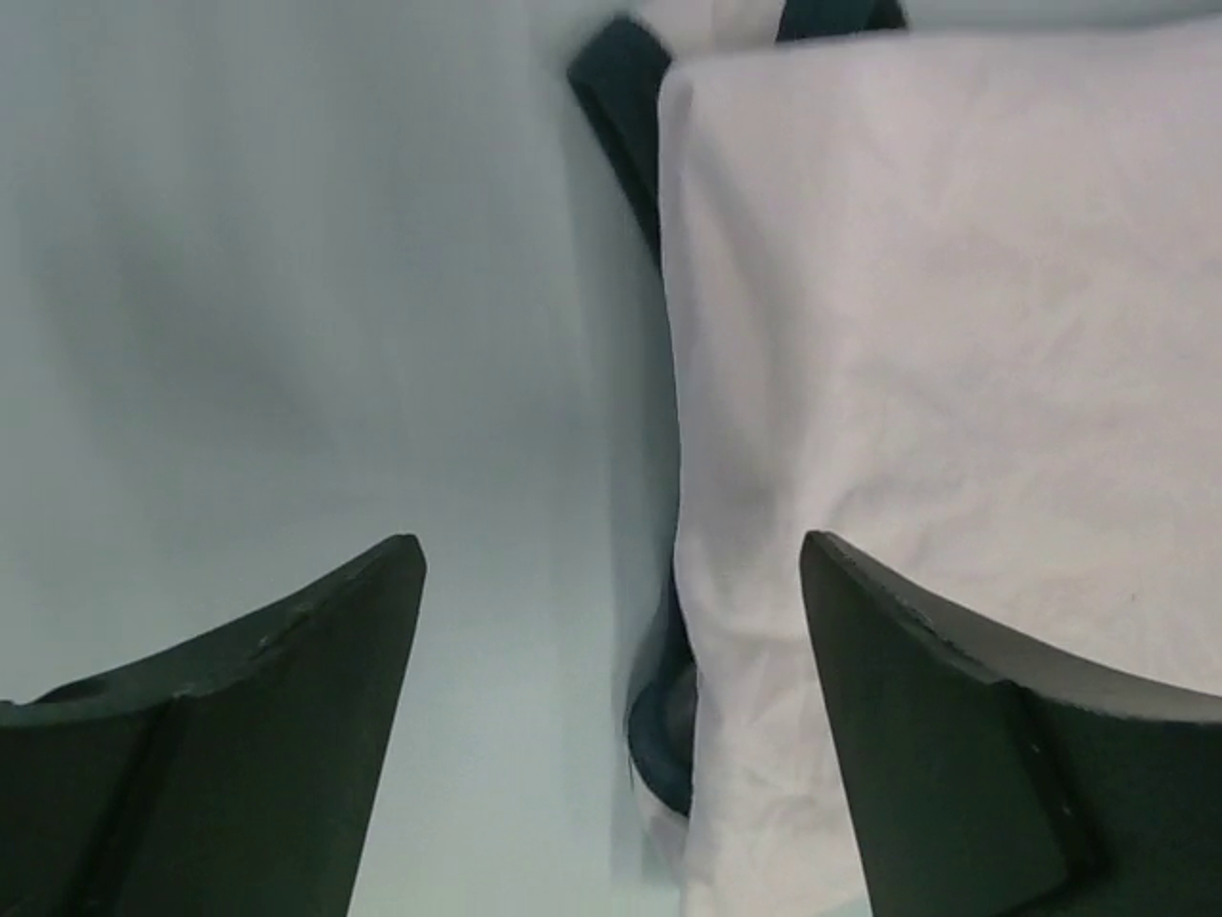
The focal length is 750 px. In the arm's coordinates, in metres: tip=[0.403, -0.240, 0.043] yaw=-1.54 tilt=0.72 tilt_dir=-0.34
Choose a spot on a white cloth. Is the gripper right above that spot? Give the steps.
White cloth: at (944, 243)
Where the gripper would land: (569, 513)
Offset right in the image ≈ 0.095 m
Offset up in the image ≈ 0.061 m
Image right, in the arm's axes = (cos(yaw), sin(yaw)) = (cos(-1.54), sin(-1.54)) = (0.031, -1.000)
Image up, in the arm's axes = (-sin(yaw), cos(yaw)) = (1.000, 0.031)
Move = offset right · image right + offset up · image up = 0.095 · (0.031, -1.000) + 0.061 · (1.000, 0.031) = (0.064, -0.093) m
New position = tip + move = (0.403, -0.240) + (0.064, -0.093) = (0.467, -0.333) m
Length of the move = √(0.064² + (-0.093)²) = 0.113 m
Lined up (within 0.02 m)? 0.113 ≥ 0.02, so no
